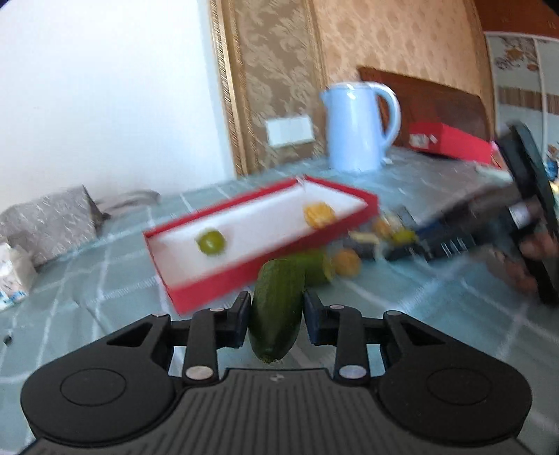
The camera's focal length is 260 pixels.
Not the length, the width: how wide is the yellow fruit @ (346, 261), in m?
Roughly 0.031 metres.
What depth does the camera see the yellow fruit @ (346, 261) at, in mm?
It's 260 millimetres away.
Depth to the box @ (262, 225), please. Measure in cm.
I'd estimate 40.4 centimetres.
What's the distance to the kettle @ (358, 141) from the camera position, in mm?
The camera is 610 millimetres from the kettle @ (358, 141).
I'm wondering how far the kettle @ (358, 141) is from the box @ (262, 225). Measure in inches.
14.8 inches
